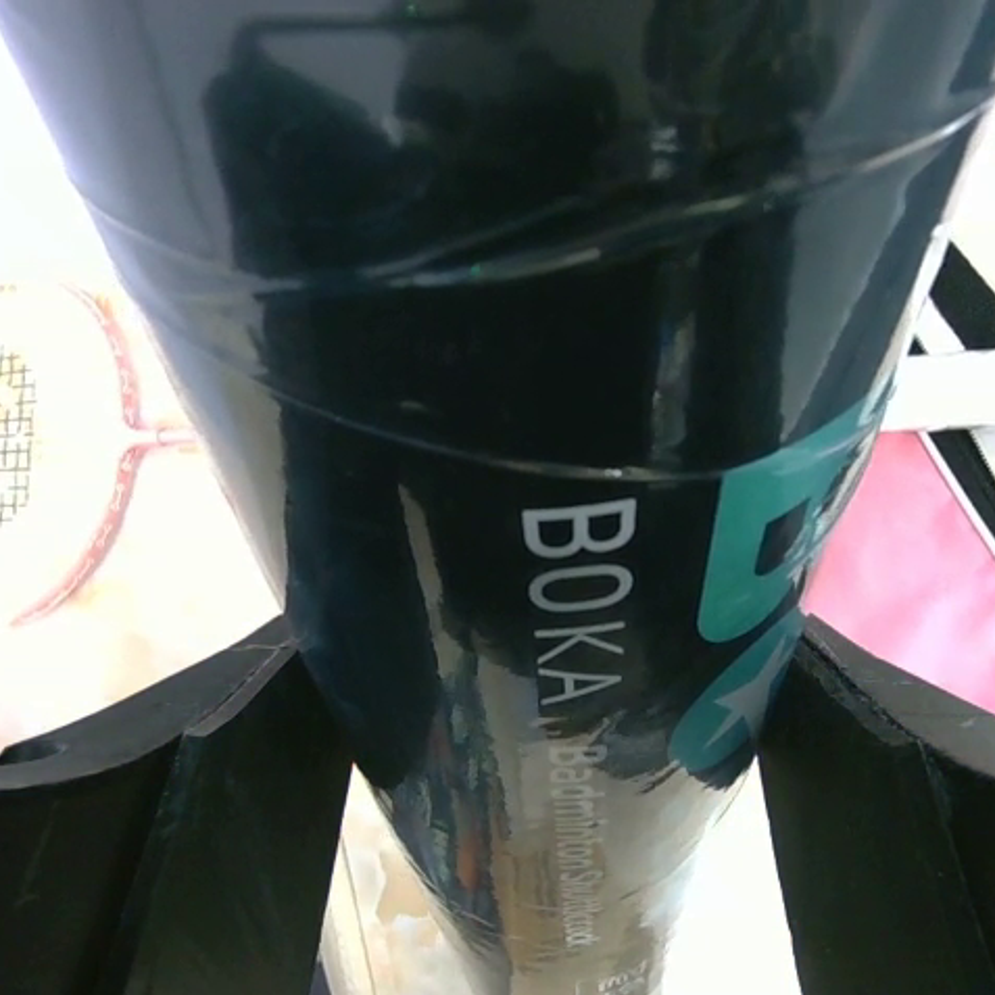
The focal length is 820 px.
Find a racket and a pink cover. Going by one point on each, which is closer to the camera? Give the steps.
Racket: pixel (11, 443), depth ≈ 45.1 cm
Pink cover: pixel (910, 583), depth ≈ 28.8 cm
Comparison: 28.8 < 45.1
Answer: pink cover
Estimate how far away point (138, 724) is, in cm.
8.3
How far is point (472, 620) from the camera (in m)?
0.075
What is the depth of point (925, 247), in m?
0.063
